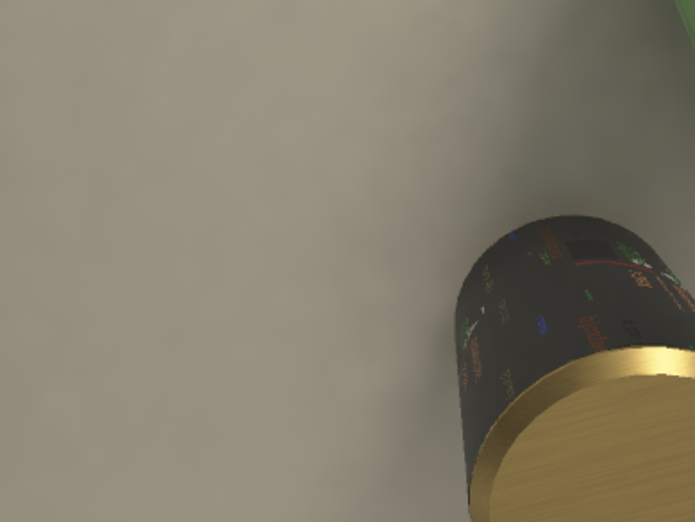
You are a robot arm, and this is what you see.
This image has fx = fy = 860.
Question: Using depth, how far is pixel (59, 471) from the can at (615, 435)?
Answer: 21.8 cm

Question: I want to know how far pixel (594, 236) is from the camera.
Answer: 24.7 cm

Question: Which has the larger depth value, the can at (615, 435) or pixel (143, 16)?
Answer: Pixel (143, 16)

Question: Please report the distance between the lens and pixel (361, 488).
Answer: 31.3 cm

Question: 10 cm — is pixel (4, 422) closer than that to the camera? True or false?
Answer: False

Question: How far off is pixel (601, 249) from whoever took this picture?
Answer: 23.5 cm

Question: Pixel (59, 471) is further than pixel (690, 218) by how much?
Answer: 4.9 cm

